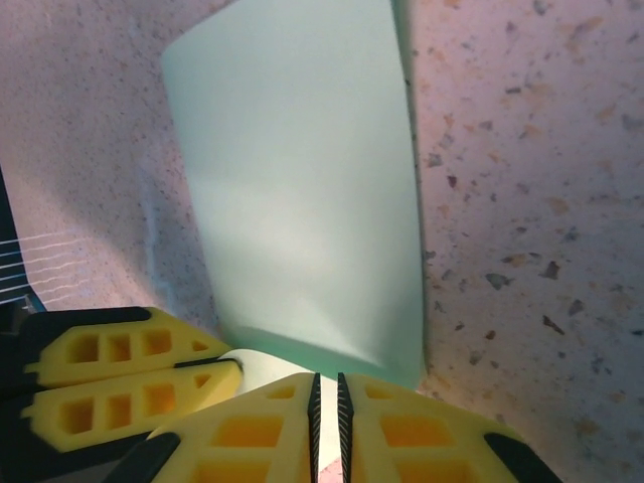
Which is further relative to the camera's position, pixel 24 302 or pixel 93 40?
pixel 24 302

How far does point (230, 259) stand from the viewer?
0.145 m

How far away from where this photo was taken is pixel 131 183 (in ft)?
0.650

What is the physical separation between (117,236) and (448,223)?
0.211m

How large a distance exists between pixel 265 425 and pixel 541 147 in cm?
6.7

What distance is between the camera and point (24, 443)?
109 mm

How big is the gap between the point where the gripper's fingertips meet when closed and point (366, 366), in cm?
1.7

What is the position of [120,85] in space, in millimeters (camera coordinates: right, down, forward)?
(-94, -75, 181)

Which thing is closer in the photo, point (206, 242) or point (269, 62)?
point (269, 62)

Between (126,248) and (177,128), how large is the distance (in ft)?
0.340

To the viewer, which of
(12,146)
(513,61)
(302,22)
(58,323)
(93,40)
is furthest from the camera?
(12,146)

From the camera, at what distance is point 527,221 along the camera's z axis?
70 mm

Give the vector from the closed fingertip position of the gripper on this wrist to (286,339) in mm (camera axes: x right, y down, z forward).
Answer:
(-14, -3, 38)

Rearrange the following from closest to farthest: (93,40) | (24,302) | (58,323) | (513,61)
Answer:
1. (513,61)
2. (58,323)
3. (93,40)
4. (24,302)

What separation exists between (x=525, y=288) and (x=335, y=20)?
71 millimetres

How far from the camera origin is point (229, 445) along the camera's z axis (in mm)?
69

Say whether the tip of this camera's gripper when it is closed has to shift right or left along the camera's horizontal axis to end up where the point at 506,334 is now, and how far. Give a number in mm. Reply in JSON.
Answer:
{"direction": "right", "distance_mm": 35}

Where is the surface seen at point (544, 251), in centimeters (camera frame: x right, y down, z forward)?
(3.9, 0.1, 6.9)

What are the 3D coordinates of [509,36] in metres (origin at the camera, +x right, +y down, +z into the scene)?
(0.031, -0.035, 0.065)

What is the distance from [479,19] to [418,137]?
23mm

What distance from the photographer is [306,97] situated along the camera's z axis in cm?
10.1

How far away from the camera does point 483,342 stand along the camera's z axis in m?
0.081

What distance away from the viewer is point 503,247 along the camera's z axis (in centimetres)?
7.4

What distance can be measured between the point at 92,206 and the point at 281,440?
0.249 meters

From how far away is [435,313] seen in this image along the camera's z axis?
88mm

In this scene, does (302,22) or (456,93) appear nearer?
(456,93)

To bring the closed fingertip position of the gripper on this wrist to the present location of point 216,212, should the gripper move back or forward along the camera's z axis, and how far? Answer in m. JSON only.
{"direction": "forward", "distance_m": 0.052}
